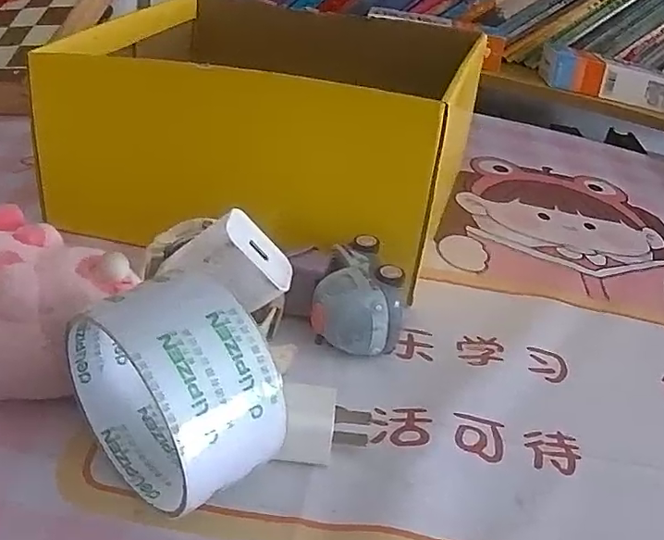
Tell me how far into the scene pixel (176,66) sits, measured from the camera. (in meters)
0.343 meters
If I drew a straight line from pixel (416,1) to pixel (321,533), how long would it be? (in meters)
0.643 meters
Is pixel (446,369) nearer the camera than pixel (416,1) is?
Yes
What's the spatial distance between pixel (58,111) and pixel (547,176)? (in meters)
0.399 meters
